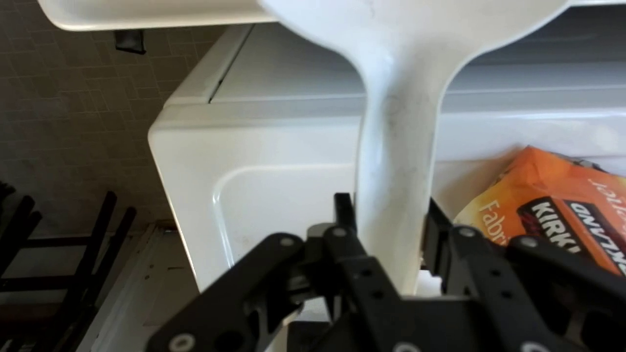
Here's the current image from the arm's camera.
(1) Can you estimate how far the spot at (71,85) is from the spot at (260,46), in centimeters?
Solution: 112.0 cm
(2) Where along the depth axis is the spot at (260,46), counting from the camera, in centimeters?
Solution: 39.8 cm
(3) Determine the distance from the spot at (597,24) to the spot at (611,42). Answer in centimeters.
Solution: 6.9 cm
